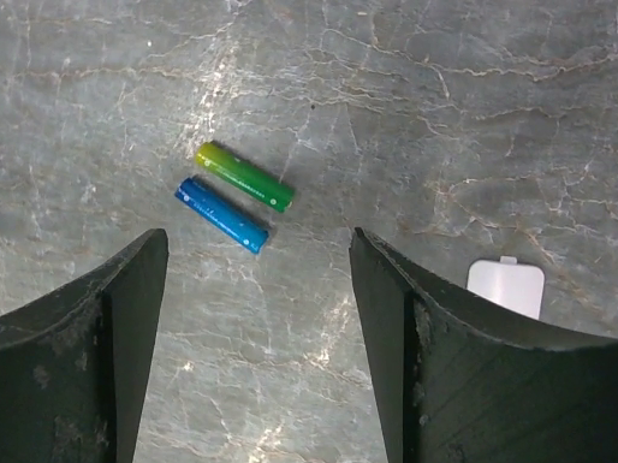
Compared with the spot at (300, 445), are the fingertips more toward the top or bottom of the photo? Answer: The fingertips are closer to the top edge than the spot at (300, 445).
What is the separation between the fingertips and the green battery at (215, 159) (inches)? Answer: The green battery at (215, 159) is 2.1 inches away.
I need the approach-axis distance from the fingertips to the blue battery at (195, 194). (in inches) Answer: Approximately 1.6 inches.
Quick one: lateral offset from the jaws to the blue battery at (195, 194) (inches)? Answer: 1.0 inches left, approximately.
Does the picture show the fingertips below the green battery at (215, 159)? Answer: Yes.
